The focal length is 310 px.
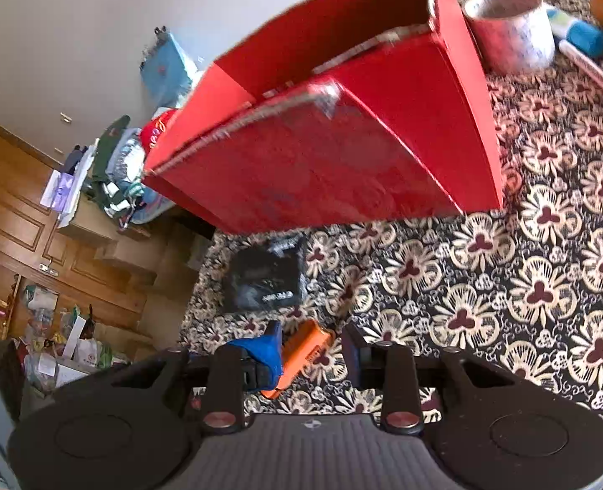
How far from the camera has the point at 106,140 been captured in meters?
0.706

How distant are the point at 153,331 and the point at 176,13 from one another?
6.572 feet

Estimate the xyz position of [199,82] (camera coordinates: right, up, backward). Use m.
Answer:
(-0.124, 0.195, -0.327)

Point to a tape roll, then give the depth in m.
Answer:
(510,26), 0.156 m

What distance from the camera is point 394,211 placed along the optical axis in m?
0.212

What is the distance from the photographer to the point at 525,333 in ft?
0.433

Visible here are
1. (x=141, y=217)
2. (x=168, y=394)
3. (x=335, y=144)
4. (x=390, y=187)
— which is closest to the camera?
(x=168, y=394)

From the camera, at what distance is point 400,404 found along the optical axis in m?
0.059

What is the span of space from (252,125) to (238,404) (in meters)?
0.144

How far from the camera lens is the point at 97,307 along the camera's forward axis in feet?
6.700

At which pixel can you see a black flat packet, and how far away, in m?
(268,276), 0.256 m

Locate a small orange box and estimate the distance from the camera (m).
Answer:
(303, 352), 0.215 m

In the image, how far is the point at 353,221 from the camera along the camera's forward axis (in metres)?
0.244

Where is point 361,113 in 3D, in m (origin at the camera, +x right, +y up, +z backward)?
(0.027, 0.062, -0.136)

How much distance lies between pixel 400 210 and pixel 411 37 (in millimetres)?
128

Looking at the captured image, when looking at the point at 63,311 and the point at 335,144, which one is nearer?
the point at 335,144

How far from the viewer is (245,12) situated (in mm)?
616

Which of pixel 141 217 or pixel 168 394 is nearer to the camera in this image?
pixel 168 394

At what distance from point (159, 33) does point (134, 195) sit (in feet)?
1.590

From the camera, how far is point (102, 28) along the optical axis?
678 mm
